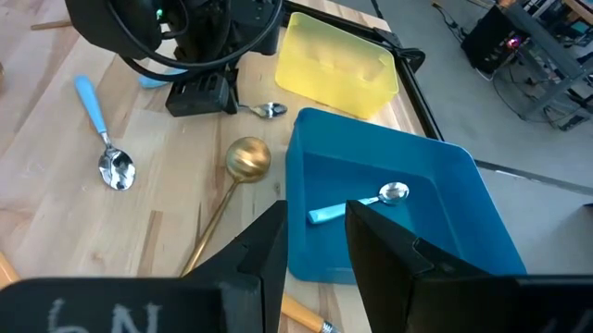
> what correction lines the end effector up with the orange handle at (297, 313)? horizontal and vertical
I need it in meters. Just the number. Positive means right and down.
[-0.008, +0.164]
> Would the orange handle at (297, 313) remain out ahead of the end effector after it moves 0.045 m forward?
Yep.
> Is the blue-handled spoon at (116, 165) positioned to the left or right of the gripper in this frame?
left
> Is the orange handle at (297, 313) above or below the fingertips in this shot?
Below.
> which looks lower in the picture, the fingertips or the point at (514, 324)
The point at (514, 324).
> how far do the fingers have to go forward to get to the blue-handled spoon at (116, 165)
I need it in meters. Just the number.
0.177
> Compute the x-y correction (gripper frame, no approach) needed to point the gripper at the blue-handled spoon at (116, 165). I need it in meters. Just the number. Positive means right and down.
[-0.186, +0.050]
